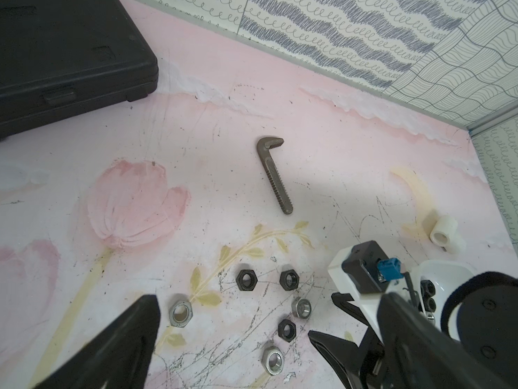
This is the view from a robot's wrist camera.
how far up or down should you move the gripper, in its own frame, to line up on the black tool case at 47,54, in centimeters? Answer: up by 8.3
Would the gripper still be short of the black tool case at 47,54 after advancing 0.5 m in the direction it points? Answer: No
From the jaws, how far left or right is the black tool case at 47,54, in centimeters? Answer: left by 26.4
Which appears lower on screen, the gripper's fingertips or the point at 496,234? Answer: The gripper's fingertips
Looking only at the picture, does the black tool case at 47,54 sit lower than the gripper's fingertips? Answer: No
